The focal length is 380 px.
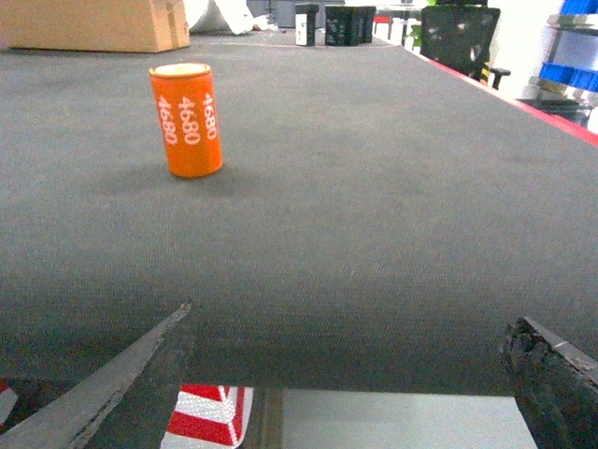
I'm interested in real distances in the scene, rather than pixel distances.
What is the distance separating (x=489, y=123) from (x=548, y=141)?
85 mm

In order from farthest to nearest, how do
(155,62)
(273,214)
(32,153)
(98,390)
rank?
(155,62) > (32,153) > (273,214) > (98,390)

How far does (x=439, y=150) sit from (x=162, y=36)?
3.281 ft

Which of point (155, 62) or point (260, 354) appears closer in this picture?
point (260, 354)

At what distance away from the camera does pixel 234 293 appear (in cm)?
20.3

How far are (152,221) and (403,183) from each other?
0.19 meters

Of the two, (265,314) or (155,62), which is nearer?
(265,314)

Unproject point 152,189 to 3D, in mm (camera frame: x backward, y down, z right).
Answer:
(-288, -34, -117)

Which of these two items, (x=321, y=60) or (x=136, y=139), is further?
(x=321, y=60)

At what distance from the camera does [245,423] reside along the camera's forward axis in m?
0.84

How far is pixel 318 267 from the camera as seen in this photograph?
0.709 feet

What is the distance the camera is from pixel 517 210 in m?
0.27

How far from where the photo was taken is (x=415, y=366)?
0.21 metres

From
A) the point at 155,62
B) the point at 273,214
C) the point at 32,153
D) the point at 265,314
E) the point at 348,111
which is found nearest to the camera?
the point at 265,314

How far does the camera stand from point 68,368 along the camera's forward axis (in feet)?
0.70

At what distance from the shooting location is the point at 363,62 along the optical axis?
985 millimetres

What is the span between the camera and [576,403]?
0.242ft

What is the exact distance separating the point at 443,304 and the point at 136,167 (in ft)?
0.88

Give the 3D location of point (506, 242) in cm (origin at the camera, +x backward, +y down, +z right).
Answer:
(-23.6, 0.6, 12.7)

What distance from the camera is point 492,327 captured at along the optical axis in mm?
204

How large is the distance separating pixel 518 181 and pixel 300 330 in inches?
9.23

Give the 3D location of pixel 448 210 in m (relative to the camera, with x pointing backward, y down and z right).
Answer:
(-0.270, -0.017, 0.103)

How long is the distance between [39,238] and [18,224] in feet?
0.09
